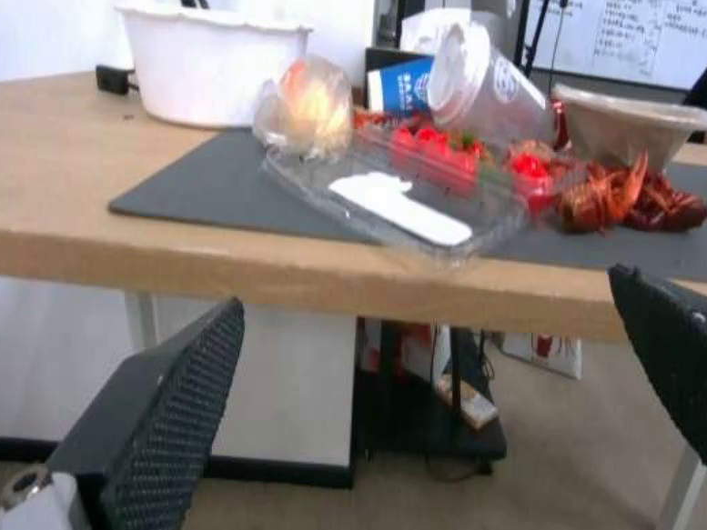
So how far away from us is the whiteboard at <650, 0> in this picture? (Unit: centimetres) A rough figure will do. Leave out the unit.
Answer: 234
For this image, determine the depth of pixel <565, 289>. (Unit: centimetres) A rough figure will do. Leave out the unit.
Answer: 24
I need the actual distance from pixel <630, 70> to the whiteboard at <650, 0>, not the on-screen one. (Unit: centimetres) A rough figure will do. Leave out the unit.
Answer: 29
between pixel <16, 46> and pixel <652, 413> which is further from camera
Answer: pixel <652, 413>
